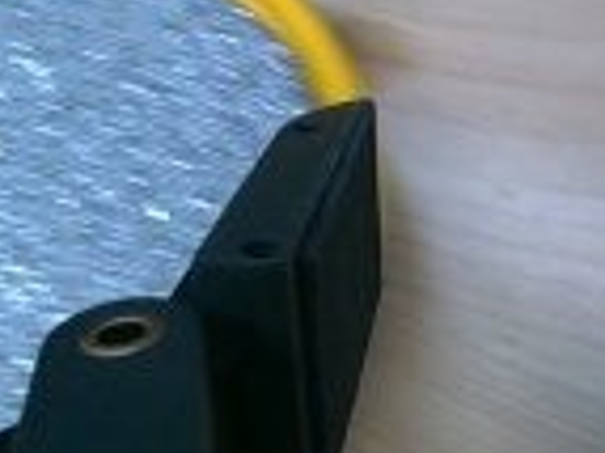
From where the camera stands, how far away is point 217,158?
137mm

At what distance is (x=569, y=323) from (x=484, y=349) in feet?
0.046

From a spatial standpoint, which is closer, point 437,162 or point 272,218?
point 272,218

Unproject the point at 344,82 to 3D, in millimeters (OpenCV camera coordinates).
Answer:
(7, -23, 146)

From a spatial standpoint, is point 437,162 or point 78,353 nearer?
point 78,353

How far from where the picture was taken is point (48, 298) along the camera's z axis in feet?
0.449

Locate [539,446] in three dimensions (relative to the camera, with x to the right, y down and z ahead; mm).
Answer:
(35, 33, 136)

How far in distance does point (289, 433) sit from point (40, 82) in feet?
0.303

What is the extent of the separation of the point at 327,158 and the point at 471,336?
0.206ft

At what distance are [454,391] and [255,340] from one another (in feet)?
0.240

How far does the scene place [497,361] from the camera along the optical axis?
14.3cm

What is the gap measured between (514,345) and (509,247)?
1.7 centimetres

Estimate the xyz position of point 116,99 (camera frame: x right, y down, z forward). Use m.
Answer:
(-0.027, -0.020, 0.148)

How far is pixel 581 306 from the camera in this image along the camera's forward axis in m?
0.143

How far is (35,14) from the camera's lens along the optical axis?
0.160 meters

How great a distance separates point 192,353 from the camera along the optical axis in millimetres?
71

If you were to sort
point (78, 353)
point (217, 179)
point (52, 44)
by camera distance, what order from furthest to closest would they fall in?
point (52, 44) > point (217, 179) > point (78, 353)

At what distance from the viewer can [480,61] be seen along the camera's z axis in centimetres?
16.9

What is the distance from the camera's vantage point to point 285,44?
15.0 cm

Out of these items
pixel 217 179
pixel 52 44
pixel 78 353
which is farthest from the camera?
pixel 52 44

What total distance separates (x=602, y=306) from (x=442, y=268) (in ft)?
0.090

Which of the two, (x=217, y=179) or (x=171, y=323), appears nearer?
(x=171, y=323)

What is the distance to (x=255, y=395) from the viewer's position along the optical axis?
79 mm
